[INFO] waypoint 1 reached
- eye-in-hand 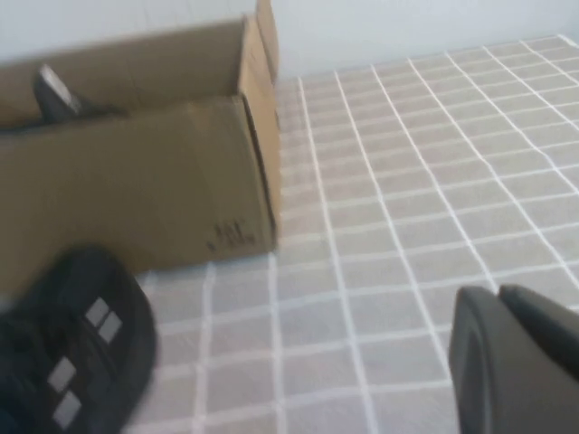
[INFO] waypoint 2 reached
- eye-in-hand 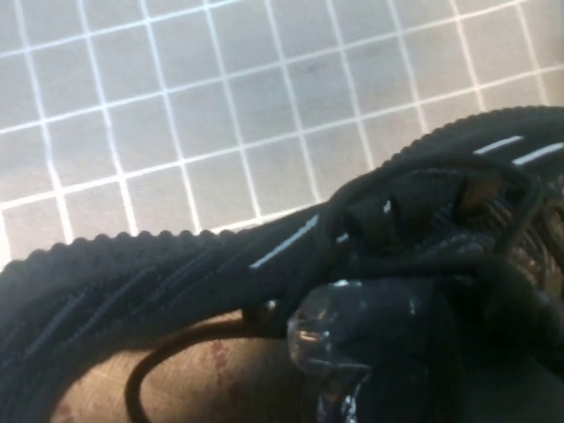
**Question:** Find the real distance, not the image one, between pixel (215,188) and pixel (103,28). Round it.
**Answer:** Between pixel (215,188) and pixel (103,28), the distance is 0.13 m.

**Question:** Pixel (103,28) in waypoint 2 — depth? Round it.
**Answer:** From the lens, pixel (103,28) in waypoint 2 is about 0.35 m away.

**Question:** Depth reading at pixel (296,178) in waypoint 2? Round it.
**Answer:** In camera coordinates, pixel (296,178) in waypoint 2 has a depth of 0.34 m.

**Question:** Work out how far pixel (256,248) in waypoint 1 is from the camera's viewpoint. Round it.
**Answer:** In camera coordinates, pixel (256,248) in waypoint 1 has a depth of 0.42 m.

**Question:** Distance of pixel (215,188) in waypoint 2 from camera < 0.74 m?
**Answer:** yes

